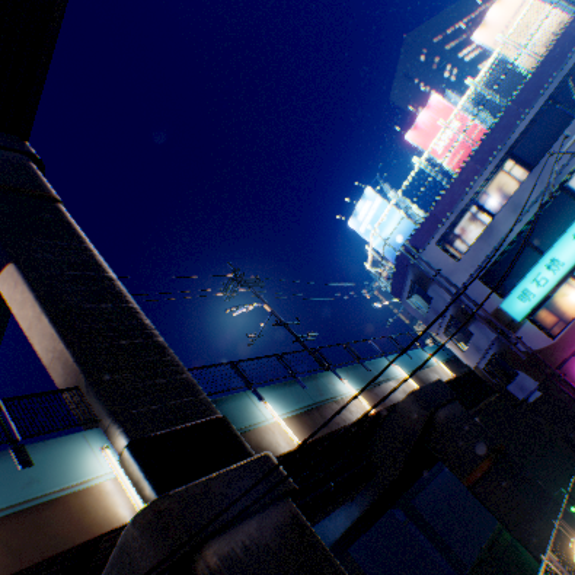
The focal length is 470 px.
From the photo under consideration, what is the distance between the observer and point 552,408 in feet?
72.4

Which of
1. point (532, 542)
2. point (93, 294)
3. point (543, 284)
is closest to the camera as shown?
point (93, 294)

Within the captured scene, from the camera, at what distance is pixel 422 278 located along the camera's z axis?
2519cm

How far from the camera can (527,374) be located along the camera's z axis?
862 inches

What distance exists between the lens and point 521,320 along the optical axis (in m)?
21.9

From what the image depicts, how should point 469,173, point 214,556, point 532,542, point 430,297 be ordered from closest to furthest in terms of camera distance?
1. point 214,556
2. point 532,542
3. point 469,173
4. point 430,297

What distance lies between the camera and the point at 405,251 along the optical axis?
25907mm

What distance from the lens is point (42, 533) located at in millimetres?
8778

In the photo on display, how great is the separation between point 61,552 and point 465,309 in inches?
813

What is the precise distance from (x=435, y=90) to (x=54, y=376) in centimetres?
7644

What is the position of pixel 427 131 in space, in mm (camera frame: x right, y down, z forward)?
(8077, -8676, 27169)

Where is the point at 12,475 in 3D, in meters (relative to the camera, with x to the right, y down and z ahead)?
(-5.53, 3.85, 9.43)

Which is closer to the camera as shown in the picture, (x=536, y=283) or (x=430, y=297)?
(x=536, y=283)

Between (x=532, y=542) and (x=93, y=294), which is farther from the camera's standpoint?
(x=532, y=542)

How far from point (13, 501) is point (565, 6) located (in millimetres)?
30082

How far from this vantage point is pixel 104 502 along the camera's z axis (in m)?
9.87

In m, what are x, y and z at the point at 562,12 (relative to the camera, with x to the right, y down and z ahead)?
(12.51, -12.25, 21.75)

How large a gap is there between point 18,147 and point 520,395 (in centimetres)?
2557

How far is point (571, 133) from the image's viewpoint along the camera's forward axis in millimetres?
21083

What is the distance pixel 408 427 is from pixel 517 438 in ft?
112

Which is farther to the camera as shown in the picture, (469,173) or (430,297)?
(430,297)

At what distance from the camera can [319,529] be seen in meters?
22.9

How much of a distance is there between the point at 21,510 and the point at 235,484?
14.4 ft
